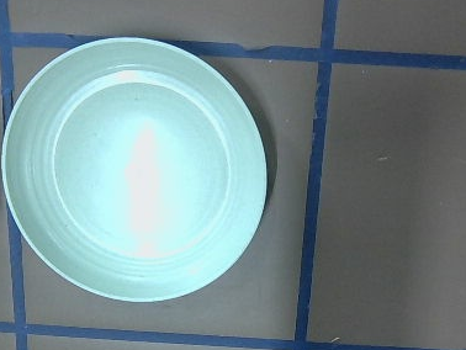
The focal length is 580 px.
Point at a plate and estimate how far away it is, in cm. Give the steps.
Pixel: (134, 173)
Endpoints: (3, 170), (265, 170)
Apparent span = 265 − 3 = 262 px
Actual span ≈ 19.7 cm
Distance from the camera = focal length × actual span ÷ apparent span = 580 × 19.7 ÷ 262 = 43.6 cm
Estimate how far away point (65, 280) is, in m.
0.48
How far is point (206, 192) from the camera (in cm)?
45.1
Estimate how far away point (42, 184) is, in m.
0.45
